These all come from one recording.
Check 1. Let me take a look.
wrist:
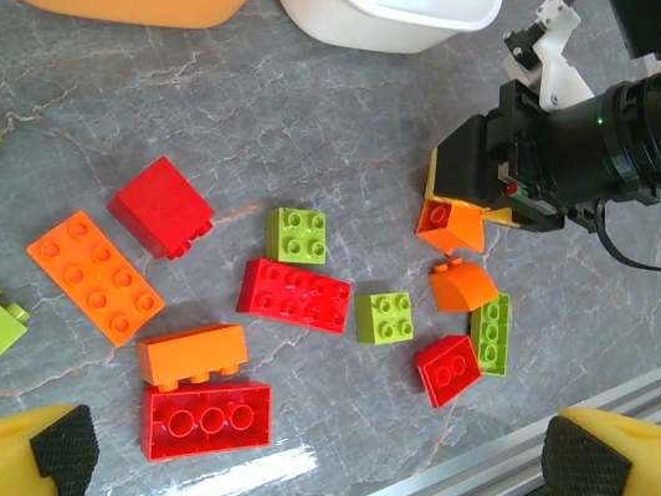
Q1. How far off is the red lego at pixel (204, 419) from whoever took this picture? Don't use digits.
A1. twenty-five centimetres

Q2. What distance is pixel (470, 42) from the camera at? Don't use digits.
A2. forty-two centimetres

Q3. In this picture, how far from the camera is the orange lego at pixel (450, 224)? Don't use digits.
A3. thirty-four centimetres

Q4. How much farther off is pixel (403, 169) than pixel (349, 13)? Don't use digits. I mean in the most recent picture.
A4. seven centimetres

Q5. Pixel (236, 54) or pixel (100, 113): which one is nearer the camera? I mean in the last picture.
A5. pixel (100, 113)

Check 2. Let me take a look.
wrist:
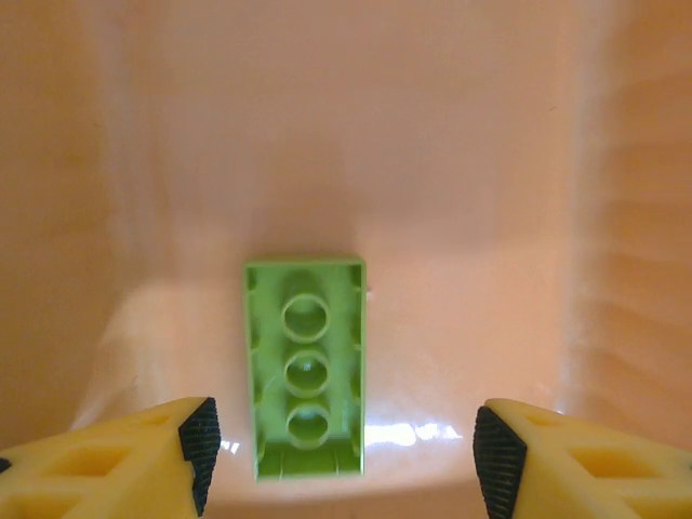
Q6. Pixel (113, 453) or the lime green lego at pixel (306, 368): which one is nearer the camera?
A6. pixel (113, 453)

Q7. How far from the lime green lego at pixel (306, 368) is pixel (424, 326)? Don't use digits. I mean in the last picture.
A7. four centimetres

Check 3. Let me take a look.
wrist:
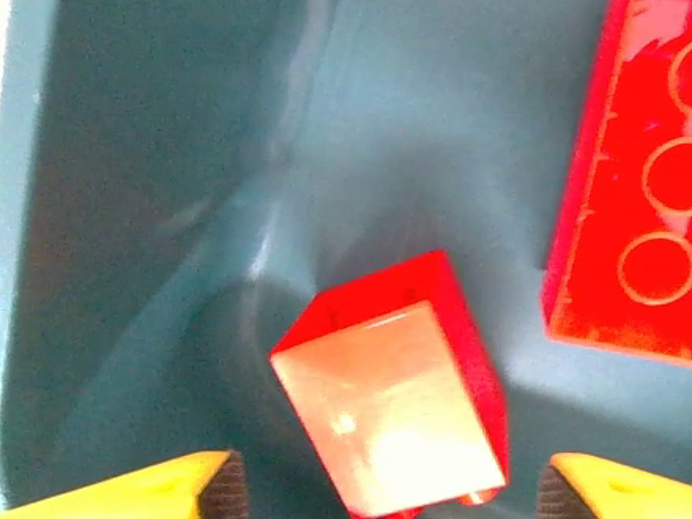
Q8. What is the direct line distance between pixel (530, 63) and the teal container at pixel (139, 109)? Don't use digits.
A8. seven centimetres

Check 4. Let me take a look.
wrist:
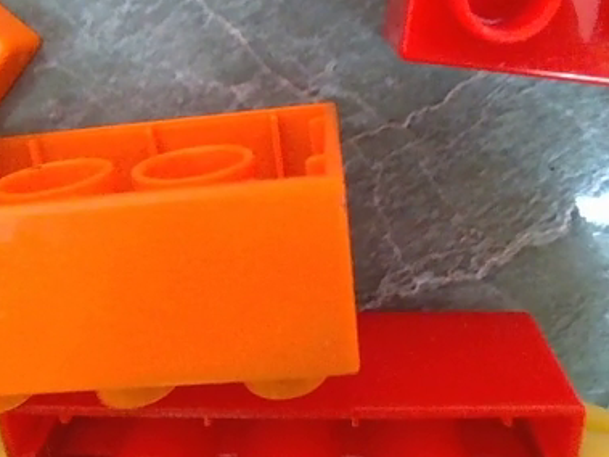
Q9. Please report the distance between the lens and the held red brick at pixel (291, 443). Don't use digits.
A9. seven centimetres

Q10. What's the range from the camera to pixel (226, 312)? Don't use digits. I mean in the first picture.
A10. twenty-eight centimetres

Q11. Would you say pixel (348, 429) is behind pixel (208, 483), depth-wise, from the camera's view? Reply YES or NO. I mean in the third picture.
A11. YES

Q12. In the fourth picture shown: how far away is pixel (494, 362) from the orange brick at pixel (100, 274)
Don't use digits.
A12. five centimetres

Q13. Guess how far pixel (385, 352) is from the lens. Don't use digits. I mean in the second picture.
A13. thirteen centimetres

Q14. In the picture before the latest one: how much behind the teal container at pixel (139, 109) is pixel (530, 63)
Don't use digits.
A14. three centimetres

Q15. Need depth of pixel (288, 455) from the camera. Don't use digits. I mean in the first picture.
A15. twenty-nine centimetres

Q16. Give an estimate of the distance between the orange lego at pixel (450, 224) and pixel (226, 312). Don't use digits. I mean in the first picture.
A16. sixteen centimetres

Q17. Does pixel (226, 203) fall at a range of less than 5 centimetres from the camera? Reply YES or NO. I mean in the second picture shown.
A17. NO

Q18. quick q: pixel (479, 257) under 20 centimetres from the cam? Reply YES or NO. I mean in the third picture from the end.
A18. YES

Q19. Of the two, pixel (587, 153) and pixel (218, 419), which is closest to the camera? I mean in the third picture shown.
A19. pixel (587, 153)

